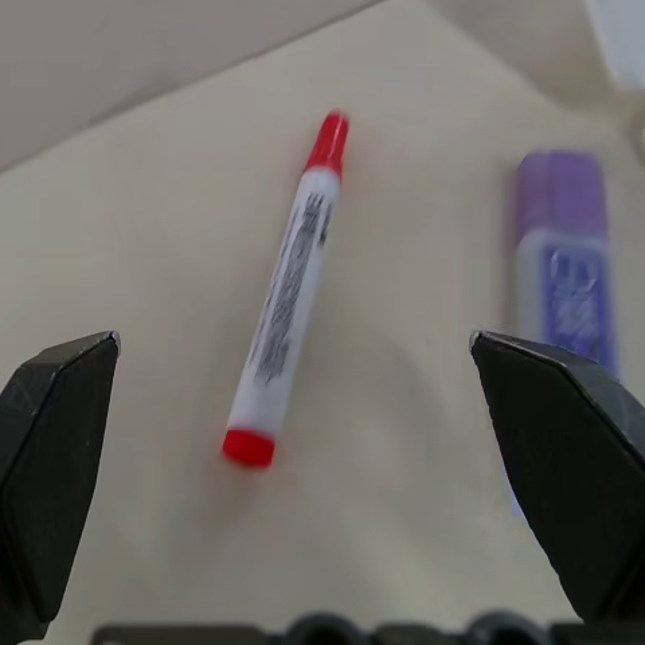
In this image, is the red marker located at column 258, row 413 narrower than 0.99in? Write 1 for yes and 0 for no. -> 1
